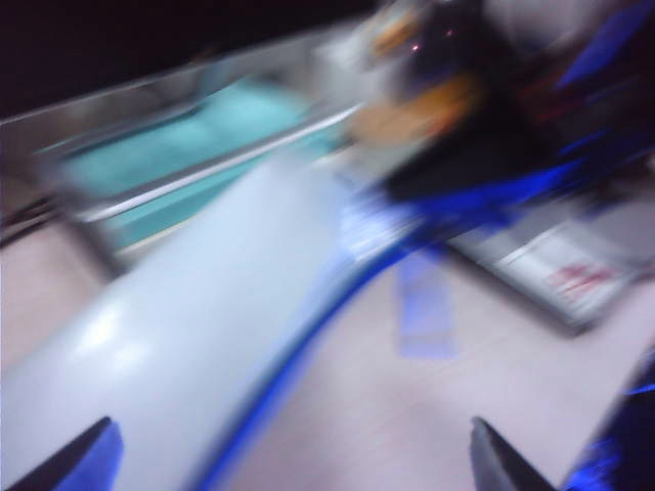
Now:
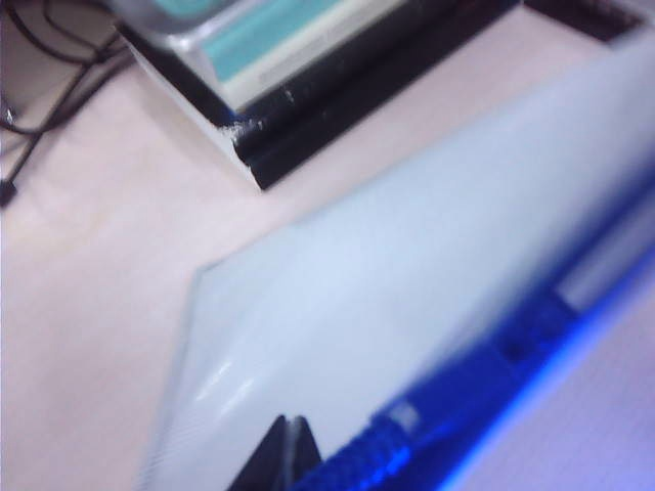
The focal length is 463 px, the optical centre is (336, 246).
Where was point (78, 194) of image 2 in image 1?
out of view
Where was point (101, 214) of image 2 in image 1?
out of view
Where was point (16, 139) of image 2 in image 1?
out of view
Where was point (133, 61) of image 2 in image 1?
[46, 224]
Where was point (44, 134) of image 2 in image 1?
out of view
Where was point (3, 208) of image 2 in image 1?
out of view
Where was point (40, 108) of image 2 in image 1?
out of view
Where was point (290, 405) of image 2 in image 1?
out of view
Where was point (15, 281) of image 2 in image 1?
out of view
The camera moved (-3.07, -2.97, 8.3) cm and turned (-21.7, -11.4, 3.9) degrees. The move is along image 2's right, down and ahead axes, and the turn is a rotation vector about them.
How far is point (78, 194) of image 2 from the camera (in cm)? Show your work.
Same point in image 1: out of view, so can't triangulate
Depth ≈ 39.2 cm
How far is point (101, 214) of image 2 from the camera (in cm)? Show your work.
Same point in image 1: out of view, so can't triangulate
Depth ≈ 37.7 cm
